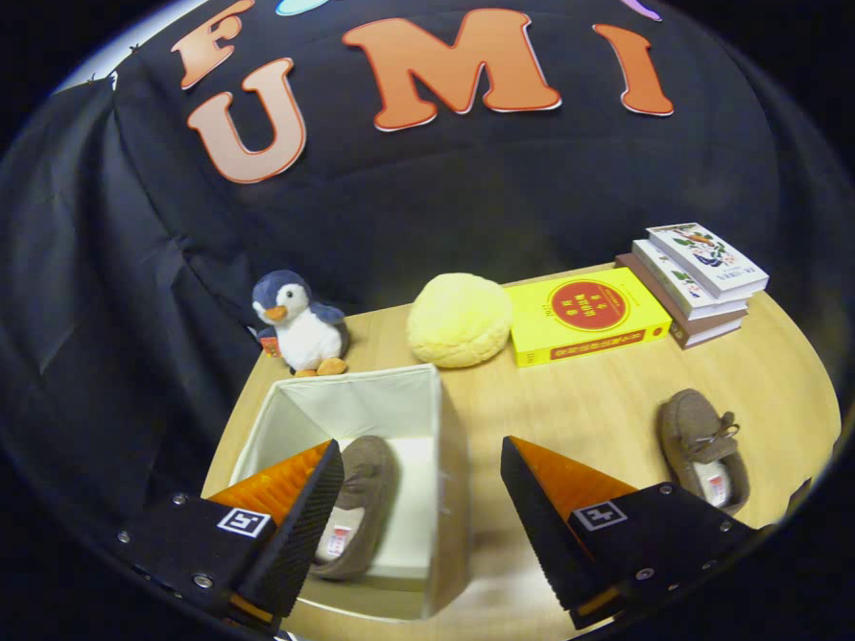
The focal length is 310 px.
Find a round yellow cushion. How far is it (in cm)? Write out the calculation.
Pixel: (460, 320)
Endpoints: (406, 320), (513, 320)
Apparent span = 513 − 406 = 107 px
Physical span ≈ 15.8 cm
Distance from the camera = focal length × physical span ÷ apparent span = 310 × 15.8 ÷ 107 = 45.8 cm
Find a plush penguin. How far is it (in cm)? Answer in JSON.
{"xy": [301, 323], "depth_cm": 49.5}
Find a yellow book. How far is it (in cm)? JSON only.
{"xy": [589, 316], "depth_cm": 45.0}
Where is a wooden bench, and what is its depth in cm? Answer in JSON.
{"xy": [584, 410], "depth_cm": 36.5}
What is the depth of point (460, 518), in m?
0.231
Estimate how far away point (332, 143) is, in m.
0.518
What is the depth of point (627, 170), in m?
0.495
